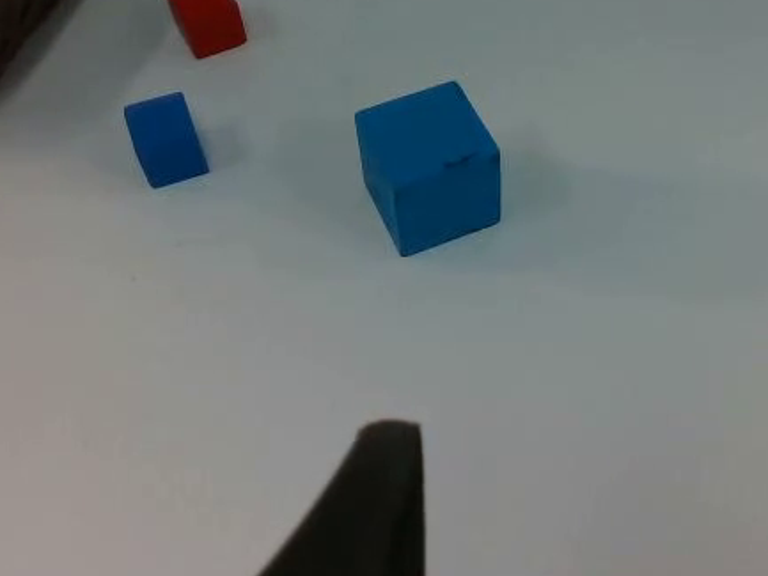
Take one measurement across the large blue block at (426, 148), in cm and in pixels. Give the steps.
Physical span ≈ 6.8 cm
Opposite edges: (408, 94), (456, 239)
Span in pixels = sqrt((456 - 408)^2 + (239 - 94)^2) = 153 px
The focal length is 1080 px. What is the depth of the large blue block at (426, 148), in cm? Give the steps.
Depth = focal length * physical span / span in pixels = 1080 * 6.8 / 153 = 48.0 cm
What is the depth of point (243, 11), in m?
0.597
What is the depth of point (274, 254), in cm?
48.6
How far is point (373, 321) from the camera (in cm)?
46.1
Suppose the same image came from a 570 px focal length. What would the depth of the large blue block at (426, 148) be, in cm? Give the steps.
Depth = focal length * physical span / span in pixels = 570 * 6.8 / 153 = 25.3 cm
